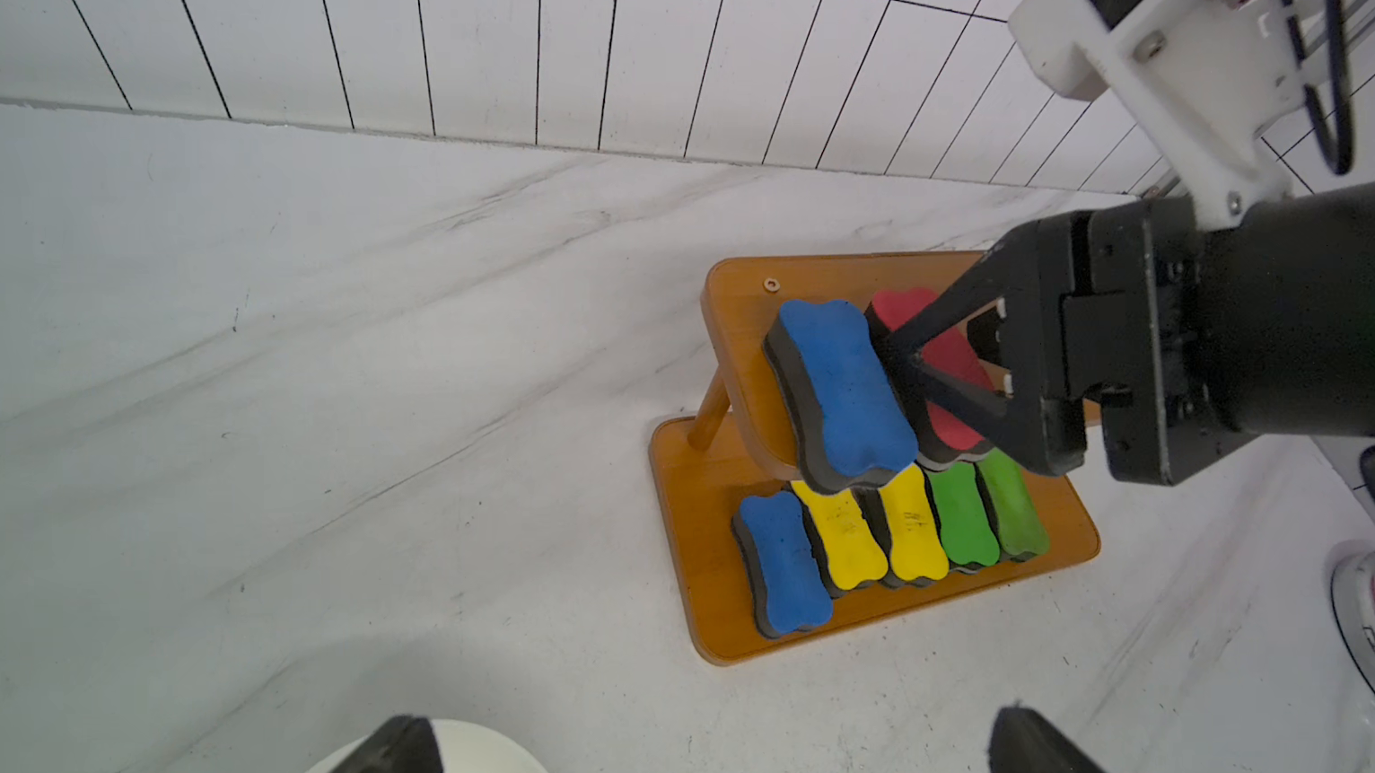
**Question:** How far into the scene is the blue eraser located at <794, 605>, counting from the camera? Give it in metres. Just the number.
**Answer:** 0.310

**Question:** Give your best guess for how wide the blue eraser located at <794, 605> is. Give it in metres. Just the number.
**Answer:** 0.036

